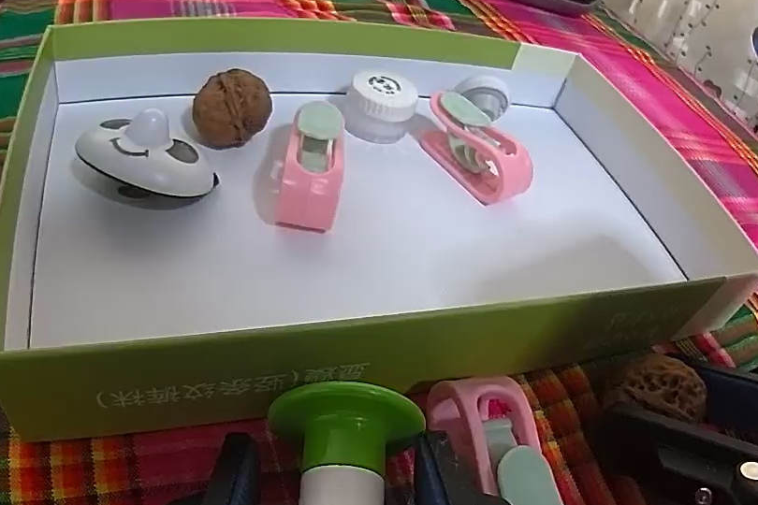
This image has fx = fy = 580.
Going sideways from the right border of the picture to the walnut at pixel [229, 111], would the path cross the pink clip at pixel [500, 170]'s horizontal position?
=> yes
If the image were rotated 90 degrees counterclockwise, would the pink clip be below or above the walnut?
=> above
